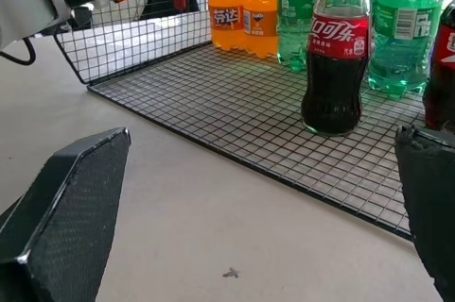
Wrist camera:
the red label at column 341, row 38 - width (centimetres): 3
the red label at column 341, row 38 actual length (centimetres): 5
